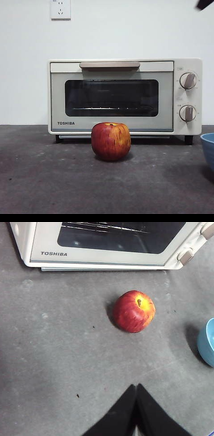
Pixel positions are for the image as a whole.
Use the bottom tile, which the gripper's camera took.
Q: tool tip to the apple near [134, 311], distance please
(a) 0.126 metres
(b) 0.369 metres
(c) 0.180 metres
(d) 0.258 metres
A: d
